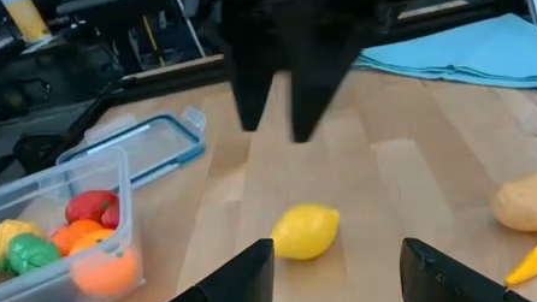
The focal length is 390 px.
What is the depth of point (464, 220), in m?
0.310
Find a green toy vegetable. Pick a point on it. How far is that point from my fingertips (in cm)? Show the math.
Where the fingertips would meet: at (341, 257), depth ≈ 11.0 cm
Green toy vegetable: at (31, 253), depth ≈ 30.6 cm
Ahead = object depth − fingertip depth = 30.6 − 11.0 = 19.6 cm
Right of the fingertips ≈ -22.6 cm
Down from the fingertips ≈ 3.1 cm
Straight-line distance = √(ahead² + right² + down²) = √(19.6² + (-22.6)² + 3.1²) = 30.1 cm
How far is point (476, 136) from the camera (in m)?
0.399
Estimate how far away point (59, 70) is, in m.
3.305
